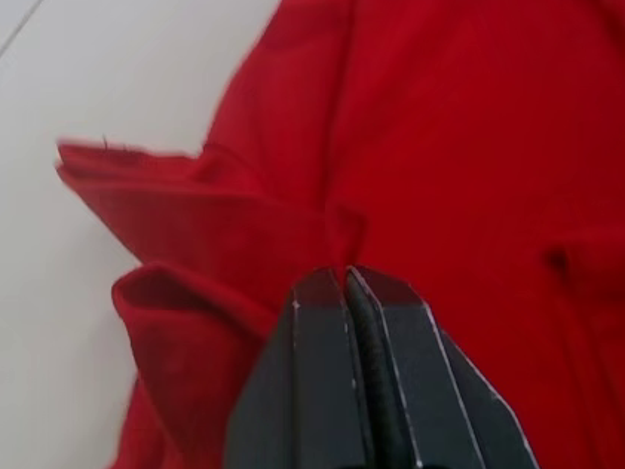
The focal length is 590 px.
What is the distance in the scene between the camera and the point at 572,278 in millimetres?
135

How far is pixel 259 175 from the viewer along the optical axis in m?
0.17

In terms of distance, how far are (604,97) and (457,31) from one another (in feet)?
0.18

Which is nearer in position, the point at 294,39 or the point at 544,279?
the point at 544,279

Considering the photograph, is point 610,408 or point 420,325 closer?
point 420,325

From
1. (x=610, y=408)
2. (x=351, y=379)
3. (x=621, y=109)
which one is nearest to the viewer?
(x=351, y=379)

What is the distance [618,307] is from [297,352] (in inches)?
3.65

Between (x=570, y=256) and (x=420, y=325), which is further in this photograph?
(x=570, y=256)

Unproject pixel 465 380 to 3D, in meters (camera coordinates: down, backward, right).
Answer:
(0.017, -0.068, 0.018)

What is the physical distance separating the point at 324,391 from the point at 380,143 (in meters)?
0.12

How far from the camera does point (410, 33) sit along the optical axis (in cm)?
20.5

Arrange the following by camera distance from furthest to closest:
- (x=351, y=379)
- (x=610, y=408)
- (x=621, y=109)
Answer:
(x=621, y=109) → (x=610, y=408) → (x=351, y=379)

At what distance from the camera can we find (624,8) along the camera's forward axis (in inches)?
7.49

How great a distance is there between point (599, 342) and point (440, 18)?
5.12 inches

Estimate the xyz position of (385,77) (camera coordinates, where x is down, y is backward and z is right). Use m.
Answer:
(-0.051, -0.194, 0.024)

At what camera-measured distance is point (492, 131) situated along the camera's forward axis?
0.582ft

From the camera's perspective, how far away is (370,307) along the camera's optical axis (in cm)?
7.6

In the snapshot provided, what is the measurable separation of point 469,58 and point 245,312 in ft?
0.45

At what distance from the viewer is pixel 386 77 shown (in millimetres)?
194

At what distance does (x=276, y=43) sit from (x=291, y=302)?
149mm

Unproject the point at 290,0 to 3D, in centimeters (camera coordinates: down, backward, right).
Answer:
(-8.9, -22.1, -0.9)

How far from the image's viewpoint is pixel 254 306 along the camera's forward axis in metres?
0.11

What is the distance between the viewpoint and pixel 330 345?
0.07m
